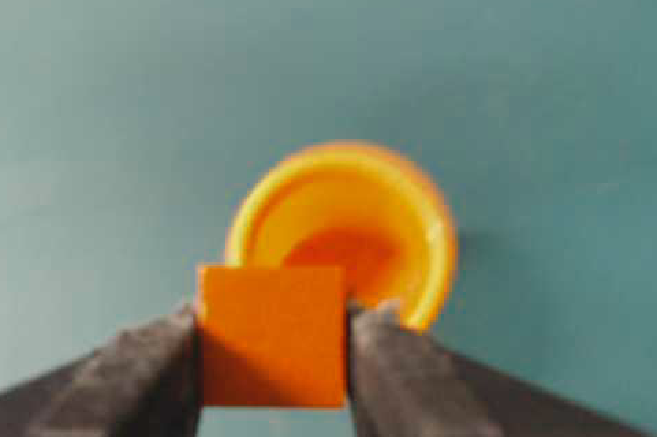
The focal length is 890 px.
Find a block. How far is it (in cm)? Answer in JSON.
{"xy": [271, 335], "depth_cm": 14.5}
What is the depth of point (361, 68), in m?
0.28
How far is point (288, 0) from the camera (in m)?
0.29
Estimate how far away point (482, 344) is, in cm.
26.9
